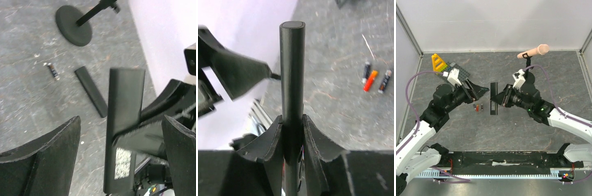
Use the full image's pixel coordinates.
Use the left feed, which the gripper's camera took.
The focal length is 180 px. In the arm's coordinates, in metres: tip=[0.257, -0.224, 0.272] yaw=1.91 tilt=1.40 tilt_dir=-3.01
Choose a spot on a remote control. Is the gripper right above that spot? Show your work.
Remote control: at (125, 110)
Spot straight below the gripper: (6, 149)
Gap right in the picture ≈ 0.025 m
Gap up in the picture ≈ 0.020 m
Picture right, in the arm's axes = (cos(yaw), sin(yaw)) = (cos(1.91), sin(1.91)) = (-0.333, 0.943)
Picture up, in the arm's axes = (-sin(yaw), cos(yaw)) = (-0.943, -0.333)
Move = gap right · picture right + gap up · picture up = 0.025 · (-0.333, 0.943) + 0.020 · (-0.943, -0.333) = (-0.027, 0.017) m
New position = tip + move = (0.257, -0.224) + (-0.027, 0.017) = (0.230, -0.207) m
Distance to move = √((-0.027)² + 0.017²) = 0.032 m
Lined up (within 0.02 m)? 0.032 ≥ 0.02, so no
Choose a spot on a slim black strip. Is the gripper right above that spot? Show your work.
Slim black strip: at (91, 90)
Spot straight below the gripper: (6, 149)
Gap right in the picture ≈ 0.162 m
Gap up in the picture ≈ 0.173 m
Picture right, in the arm's axes = (cos(yaw), sin(yaw)) = (cos(1.91), sin(1.91)) = (-0.333, 0.943)
Picture up, in the arm's axes = (-sin(yaw), cos(yaw)) = (-0.943, -0.333)
Move = gap right · picture right + gap up · picture up = 0.162 · (-0.333, 0.943) + 0.173 · (-0.943, -0.333) = (-0.217, 0.095) m
New position = tip + move = (0.257, -0.224) + (-0.217, 0.095) = (0.040, -0.129) m
Distance to move = √((-0.217)² + 0.095²) = 0.237 m
Lined up (within 0.02 m)? 0.237 ≥ 0.02, so no
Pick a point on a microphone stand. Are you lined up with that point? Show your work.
Microphone stand: at (74, 24)
Spot straight below the gripper: (6, 149)
Gap right in the picture ≈ 0.070 m
Gap up in the picture ≈ 0.331 m
Picture right, in the arm's axes = (cos(yaw), sin(yaw)) = (cos(1.91), sin(1.91)) = (-0.333, 0.943)
Picture up, in the arm's axes = (-sin(yaw), cos(yaw)) = (-0.943, -0.333)
Move = gap right · picture right + gap up · picture up = 0.070 · (-0.333, 0.943) + 0.331 · (-0.943, -0.333) = (-0.335, -0.044) m
New position = tip + move = (0.257, -0.224) + (-0.335, -0.044) = (-0.078, -0.268) m
Distance to move = √((-0.335)² + (-0.044)²) = 0.338 m
Lined up (within 0.02 m)? 0.338 ≥ 0.02, so no
